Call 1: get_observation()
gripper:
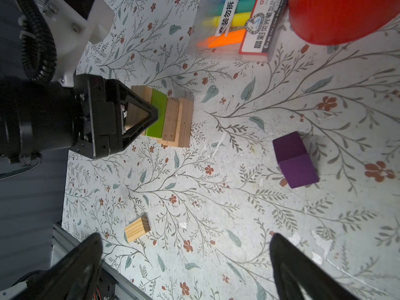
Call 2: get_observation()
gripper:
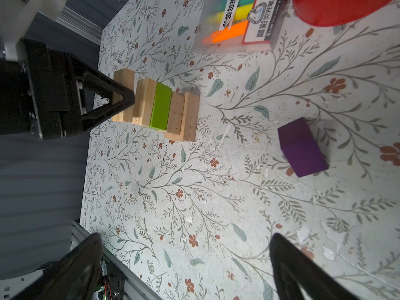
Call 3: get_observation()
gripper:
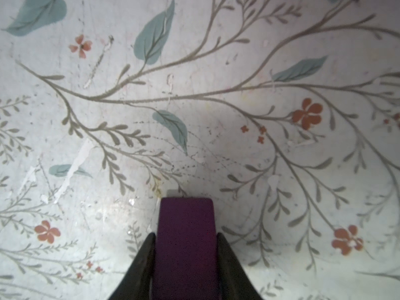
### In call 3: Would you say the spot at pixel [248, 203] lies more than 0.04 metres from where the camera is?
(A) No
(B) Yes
(B) Yes

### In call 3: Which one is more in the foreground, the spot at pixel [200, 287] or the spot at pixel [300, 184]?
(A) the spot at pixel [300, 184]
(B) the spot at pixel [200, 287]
(B) the spot at pixel [200, 287]

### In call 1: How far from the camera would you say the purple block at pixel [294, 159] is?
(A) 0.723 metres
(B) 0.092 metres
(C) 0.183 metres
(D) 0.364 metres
(C) 0.183 metres

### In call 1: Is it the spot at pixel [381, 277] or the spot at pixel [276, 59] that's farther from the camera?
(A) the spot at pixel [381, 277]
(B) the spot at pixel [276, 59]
(B) the spot at pixel [276, 59]

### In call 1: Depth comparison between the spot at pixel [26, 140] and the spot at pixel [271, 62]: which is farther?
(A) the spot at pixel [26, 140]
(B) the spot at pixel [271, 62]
(B) the spot at pixel [271, 62]

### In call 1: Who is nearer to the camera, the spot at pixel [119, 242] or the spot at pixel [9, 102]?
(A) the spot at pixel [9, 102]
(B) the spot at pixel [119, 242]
(A) the spot at pixel [9, 102]

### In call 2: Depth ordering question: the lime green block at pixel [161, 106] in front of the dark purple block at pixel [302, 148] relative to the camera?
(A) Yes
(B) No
(B) No

